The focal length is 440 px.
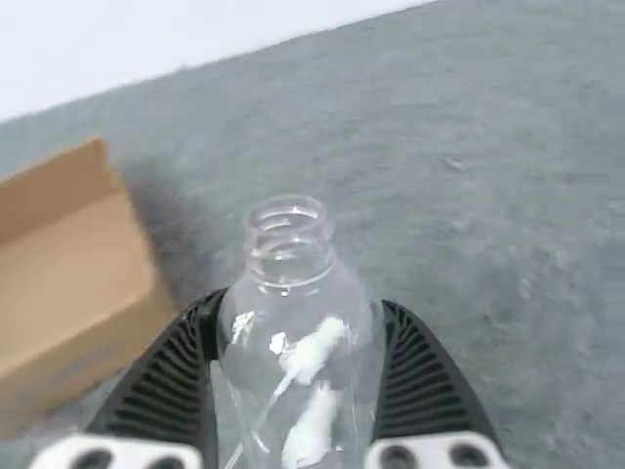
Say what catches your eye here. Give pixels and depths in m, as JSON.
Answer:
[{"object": "cardboard box", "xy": [59, 264], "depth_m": 0.348}]

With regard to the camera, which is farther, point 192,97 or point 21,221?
point 192,97

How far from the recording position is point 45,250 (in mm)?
360

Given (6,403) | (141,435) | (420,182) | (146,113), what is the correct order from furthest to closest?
(146,113)
(420,182)
(6,403)
(141,435)

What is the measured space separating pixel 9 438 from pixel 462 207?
0.330m

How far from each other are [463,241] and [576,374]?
0.103 metres

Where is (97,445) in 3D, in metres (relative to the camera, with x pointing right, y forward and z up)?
(-0.038, 0.075, -0.036)

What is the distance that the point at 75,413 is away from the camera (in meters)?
0.269

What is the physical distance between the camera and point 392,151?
0.366m

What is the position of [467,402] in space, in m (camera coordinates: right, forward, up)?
(0.029, 0.088, -0.033)

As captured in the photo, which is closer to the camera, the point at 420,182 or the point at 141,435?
the point at 141,435

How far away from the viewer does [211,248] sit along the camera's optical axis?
33.2 cm

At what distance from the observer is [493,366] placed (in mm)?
249

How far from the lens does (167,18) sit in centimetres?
45.9

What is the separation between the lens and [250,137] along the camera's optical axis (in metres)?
0.404

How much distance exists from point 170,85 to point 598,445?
47.7cm

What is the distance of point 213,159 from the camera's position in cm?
39.3

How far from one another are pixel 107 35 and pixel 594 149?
18.22 inches
